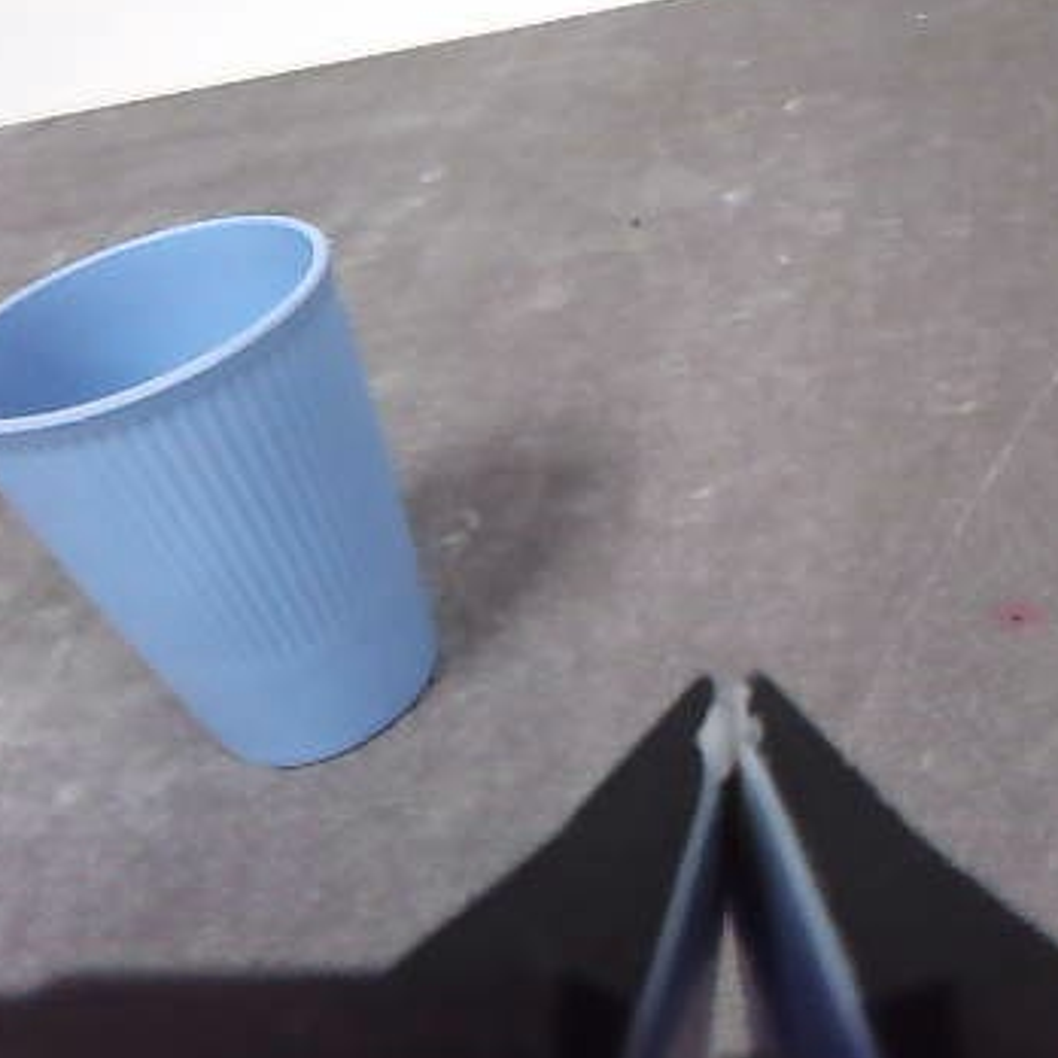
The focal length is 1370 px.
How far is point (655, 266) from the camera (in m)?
0.48
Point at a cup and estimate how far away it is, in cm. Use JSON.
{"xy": [205, 484], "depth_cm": 26.7}
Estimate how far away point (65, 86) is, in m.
0.81
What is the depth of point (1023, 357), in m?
0.38
